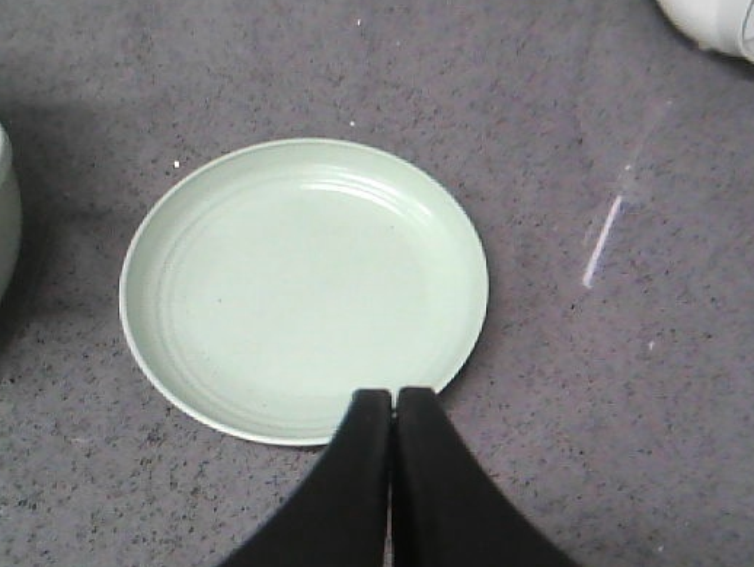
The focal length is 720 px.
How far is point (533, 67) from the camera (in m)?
0.550
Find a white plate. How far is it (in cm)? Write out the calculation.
Position in the image: (306, 273)
Edge pixels: (139, 361), (463, 213)
Apparent size = sqrt((463 - 139)^2 + (361 - 213)^2) = 356 px
True size ≈ 19.5 cm
Distance = focal length * true size / apparent size = 720 * 19.5 / 356 = 39.4 cm
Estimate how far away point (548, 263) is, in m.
0.444
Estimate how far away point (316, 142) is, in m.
0.450
